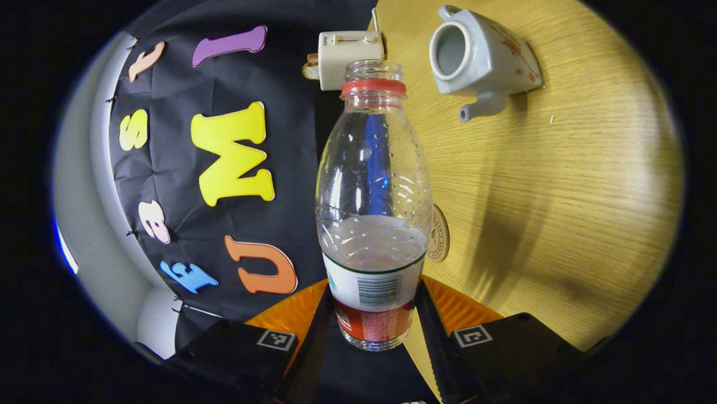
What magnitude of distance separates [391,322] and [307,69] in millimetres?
743

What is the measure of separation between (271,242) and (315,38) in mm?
833

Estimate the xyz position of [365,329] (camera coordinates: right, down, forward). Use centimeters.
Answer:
(0.2, 9.4, 11.4)

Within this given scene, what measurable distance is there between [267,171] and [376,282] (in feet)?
2.033

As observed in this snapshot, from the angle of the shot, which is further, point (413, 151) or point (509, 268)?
point (509, 268)

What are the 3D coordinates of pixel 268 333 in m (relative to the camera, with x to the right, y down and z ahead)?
(-0.040, 0.064, 0.068)

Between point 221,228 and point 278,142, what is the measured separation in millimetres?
422

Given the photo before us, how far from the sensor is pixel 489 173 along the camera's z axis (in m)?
0.184

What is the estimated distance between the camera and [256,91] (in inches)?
21.69

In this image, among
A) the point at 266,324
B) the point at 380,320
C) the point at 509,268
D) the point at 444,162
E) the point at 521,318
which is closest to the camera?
the point at 521,318

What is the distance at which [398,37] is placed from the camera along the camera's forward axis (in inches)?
11.96

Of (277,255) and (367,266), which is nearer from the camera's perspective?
(367,266)

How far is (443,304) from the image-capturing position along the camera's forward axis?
0.318ft

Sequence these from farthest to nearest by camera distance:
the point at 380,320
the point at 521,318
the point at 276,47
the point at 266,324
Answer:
the point at 276,47 → the point at 380,320 → the point at 266,324 → the point at 521,318

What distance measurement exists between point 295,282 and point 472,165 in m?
0.738

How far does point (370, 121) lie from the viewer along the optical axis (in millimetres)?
87

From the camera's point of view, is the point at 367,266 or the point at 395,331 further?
the point at 395,331

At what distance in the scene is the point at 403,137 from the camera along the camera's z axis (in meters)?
0.088

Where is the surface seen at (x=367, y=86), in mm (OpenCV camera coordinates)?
(3, -60, 83)

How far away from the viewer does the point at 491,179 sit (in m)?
0.183

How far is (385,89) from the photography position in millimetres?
84

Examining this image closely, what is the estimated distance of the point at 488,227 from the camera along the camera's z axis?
7.63 inches

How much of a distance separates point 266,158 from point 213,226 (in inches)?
14.63
